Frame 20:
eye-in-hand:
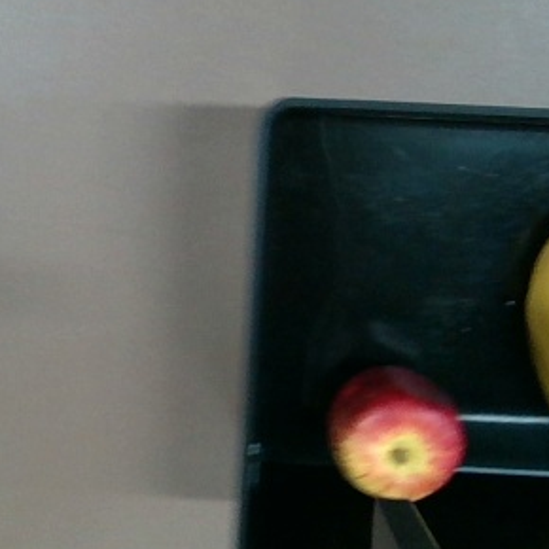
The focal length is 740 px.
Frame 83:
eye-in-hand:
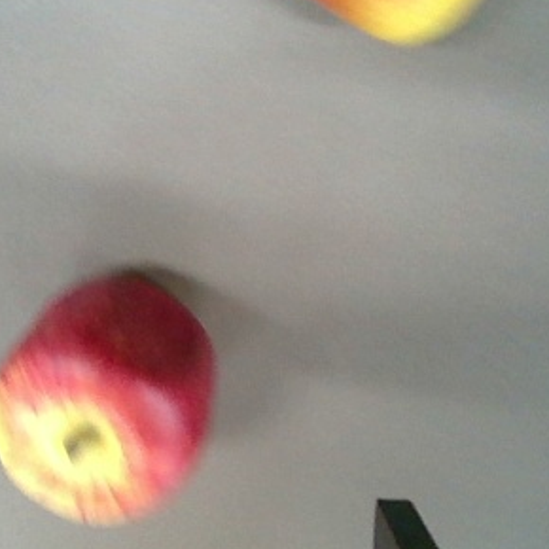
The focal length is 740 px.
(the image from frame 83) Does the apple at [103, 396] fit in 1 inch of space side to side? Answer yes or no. No.
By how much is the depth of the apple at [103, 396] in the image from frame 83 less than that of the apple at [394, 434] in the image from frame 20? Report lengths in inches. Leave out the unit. 7.2
